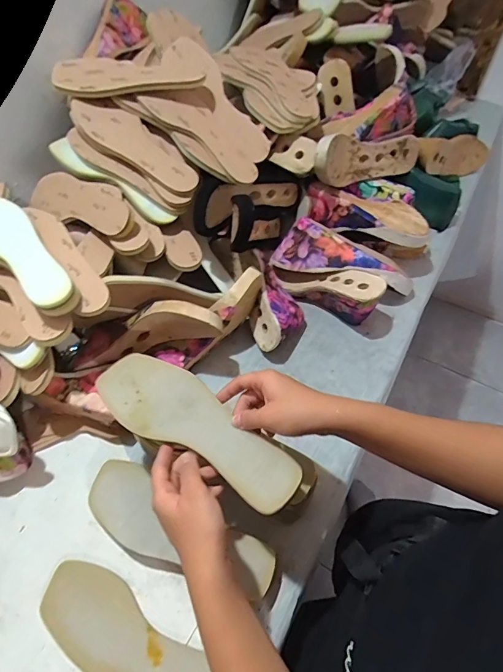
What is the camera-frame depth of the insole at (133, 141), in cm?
61.8
